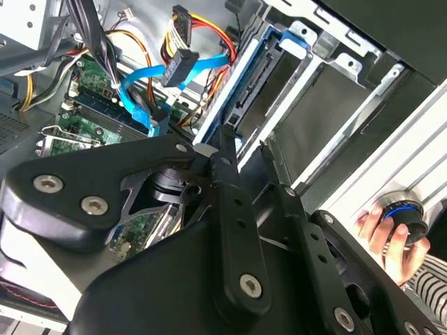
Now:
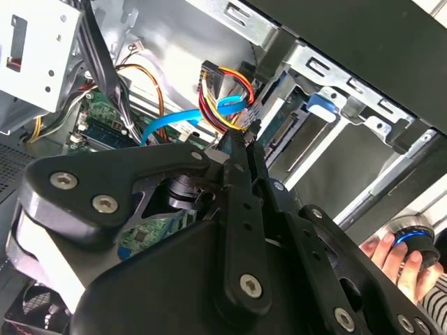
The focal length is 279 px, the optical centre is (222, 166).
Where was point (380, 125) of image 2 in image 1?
[351, 63]
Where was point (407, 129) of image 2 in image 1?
[376, 64]
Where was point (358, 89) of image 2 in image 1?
[325, 19]
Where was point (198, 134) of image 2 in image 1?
[186, 104]
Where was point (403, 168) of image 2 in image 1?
[374, 107]
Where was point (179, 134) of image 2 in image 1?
[166, 97]
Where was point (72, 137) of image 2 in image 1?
[63, 104]
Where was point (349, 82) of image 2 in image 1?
[316, 11]
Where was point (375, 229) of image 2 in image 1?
[350, 172]
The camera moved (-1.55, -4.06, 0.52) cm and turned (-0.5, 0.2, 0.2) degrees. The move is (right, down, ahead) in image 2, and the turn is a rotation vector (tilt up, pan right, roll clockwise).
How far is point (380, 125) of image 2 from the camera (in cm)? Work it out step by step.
In image 1: (351, 63)
Lens distortion: small
With the camera's turn undone = (351, 63) rotated by (0.5, -0.2, -0.2) degrees = (350, 60)
Parallax in y = 60 - 125 = -65 px
Pixels from centre = 60 - 166 = -106 px
Depth = (focal length * move down - pixels from centre * move ahead) / parallax = (279 * (-4.06) - (-106) * 0.52) / (-65) = (-1132.74 - (-55.12)) / (-65) = -1077.62 / (-65) = 16.6 cm
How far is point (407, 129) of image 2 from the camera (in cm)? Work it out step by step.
In image 1: (376, 64)
Lens distortion: small
With the camera's turn undone = (376, 64) rotated by (0.5, -0.2, -0.2) degrees = (375, 61)
Parallax in y = 61 - 129 = -68 px
Pixels from centre = 61 - 166 = -105 px
Depth = (focal length * move down - pixels from centre * move ahead) / parallax = (279 * (-4.06) - (-105) * 0.52) / (-68) = (-1132.74 - (-54.6)) / (-68) = -1078.14 / (-68) = 15.9 cm
